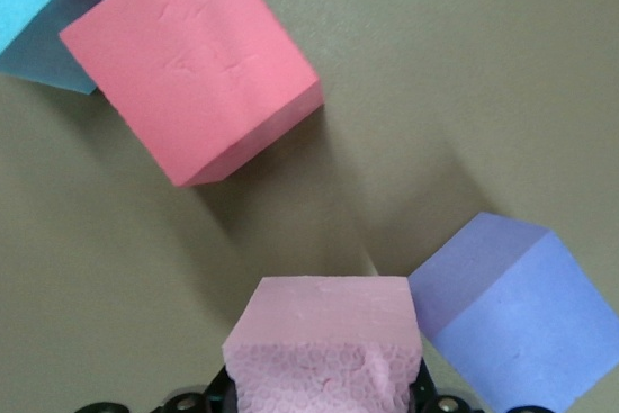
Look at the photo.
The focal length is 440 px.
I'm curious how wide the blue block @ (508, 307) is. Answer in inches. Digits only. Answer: 2.3
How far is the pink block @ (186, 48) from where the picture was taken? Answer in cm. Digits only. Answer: 13.8
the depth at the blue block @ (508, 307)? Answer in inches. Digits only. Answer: 6.1
